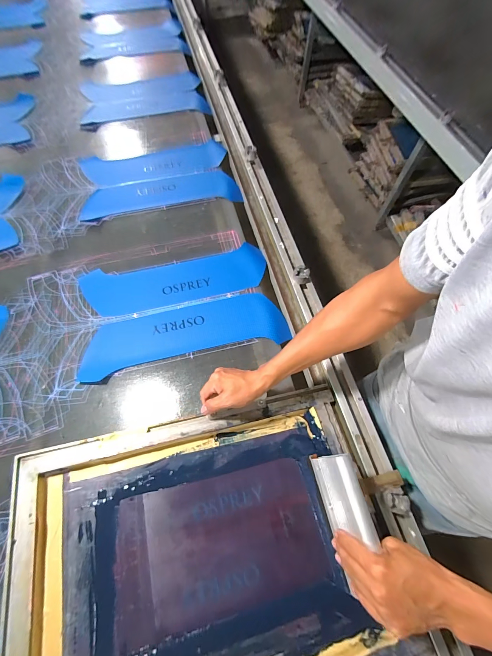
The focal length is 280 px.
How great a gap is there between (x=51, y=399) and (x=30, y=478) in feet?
0.589

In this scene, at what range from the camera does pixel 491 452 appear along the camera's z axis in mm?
321

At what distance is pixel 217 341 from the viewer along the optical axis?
2.151 feet

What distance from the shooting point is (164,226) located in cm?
80.8

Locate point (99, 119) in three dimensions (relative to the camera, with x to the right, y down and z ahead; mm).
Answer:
(-521, -733, 968)

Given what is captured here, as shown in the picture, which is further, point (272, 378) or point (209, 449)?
point (209, 449)

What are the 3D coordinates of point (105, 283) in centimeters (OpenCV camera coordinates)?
(-36.8, -11.5, 70.9)

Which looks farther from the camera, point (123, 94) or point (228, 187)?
point (123, 94)

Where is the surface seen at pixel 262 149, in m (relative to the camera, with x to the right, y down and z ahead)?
(0.103, -1.240, 1.966)

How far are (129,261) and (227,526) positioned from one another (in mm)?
647

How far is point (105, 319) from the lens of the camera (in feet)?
2.203

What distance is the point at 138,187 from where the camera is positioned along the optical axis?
854 millimetres

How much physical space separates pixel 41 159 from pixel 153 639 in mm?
1243

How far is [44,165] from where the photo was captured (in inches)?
34.22

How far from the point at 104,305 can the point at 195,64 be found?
1.170 m

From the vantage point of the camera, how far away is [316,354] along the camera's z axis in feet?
1.503

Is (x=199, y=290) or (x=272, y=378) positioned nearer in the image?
(x=272, y=378)

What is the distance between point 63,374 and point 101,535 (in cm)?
33.5

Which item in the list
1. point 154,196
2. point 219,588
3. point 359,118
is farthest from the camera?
point 359,118

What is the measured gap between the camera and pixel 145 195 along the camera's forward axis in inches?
33.39

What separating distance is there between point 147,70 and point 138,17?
319mm

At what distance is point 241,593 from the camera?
0.437m

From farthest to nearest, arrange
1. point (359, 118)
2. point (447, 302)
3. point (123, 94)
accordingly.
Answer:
1. point (359, 118)
2. point (123, 94)
3. point (447, 302)
